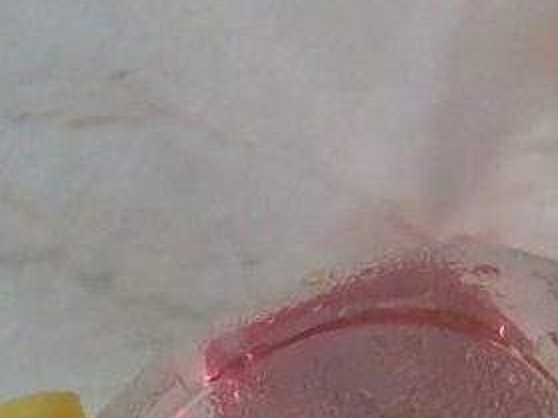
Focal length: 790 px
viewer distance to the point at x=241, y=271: 17.5 centimetres
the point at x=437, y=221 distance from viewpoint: 19.3 centimetres
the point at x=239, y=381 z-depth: 8.7 centimetres
